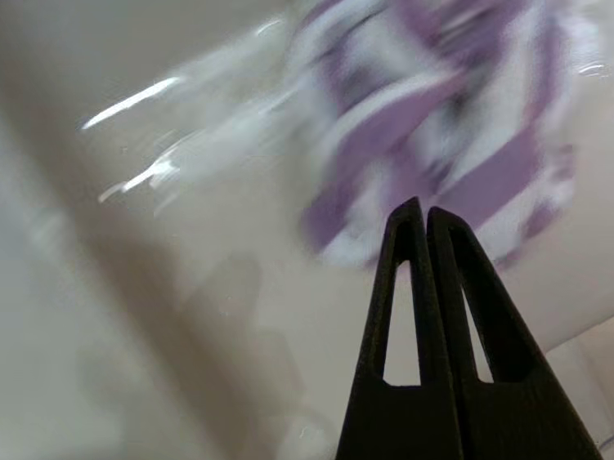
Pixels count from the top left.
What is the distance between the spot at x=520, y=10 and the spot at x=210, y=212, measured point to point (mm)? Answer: approximately 213mm
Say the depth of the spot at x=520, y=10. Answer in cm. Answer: approximately 28.3cm
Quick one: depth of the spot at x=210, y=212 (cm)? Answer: approximately 32.5cm
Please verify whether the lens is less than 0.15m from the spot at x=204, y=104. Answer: no
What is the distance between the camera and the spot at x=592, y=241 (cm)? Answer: approximately 29.9cm
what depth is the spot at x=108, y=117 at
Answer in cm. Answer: approximately 32.4cm
